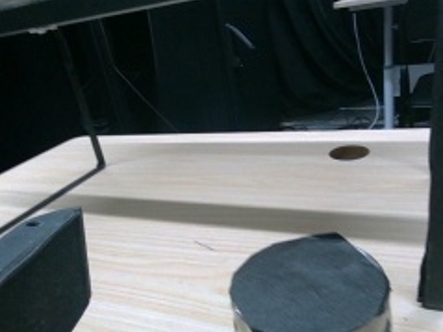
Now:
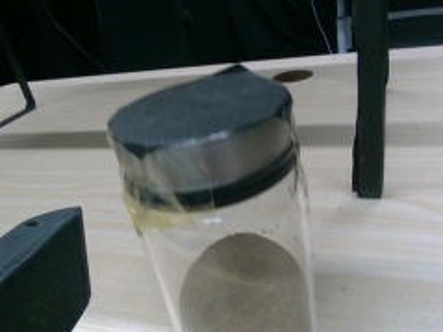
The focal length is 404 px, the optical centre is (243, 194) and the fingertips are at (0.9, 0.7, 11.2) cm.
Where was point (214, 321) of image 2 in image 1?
out of view
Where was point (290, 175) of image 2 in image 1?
out of view
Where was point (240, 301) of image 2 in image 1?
out of view
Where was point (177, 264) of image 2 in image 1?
out of view
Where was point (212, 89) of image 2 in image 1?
[316, 261]
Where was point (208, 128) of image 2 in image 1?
[325, 325]
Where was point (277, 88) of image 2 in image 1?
[375, 269]
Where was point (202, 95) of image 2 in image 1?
[310, 269]
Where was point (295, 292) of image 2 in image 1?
out of view
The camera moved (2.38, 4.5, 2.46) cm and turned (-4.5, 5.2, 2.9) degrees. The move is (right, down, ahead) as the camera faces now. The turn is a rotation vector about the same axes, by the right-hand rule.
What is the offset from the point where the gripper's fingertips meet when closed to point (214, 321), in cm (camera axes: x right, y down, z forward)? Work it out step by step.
Same point in image 1: out of view, so can't triangulate
Depth: about 13.3 cm
Right of the camera = (x - centre x) * depth / focal length = (214 - 243) * 13.3 / 404 = -1.0 cm
Down from the camera = (y - centre y) * depth / focal length = (321 - 194) * 13.3 / 404 = 4.2 cm
Offset = (right, down, depth) - fingertips = (-1.0, 4.2, 13.3) - (0.9, 0.7, 11.2) = (-1.9, 3.5, 2.1) cm
Between the fingers? no
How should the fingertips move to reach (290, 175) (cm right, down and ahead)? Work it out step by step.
Same point in image 1: out of view, so can't triangulate
Depth: about 11.8 cm
Right of the camera = (x - centre x) * depth / focal length = (290 - 243) * 11.8 / 404 = 1.4 cm
Down from the camera = (y - centre y) * depth / focal length = (175 - 194) * 11.8 / 404 = -0.6 cm
Offset = (right, down, depth) - fingertips = (1.4, -0.6, 11.8) - (0.9, 0.7, 11.2) = (0.5, -1.3, 0.6) cm
Between the fingers? maybe
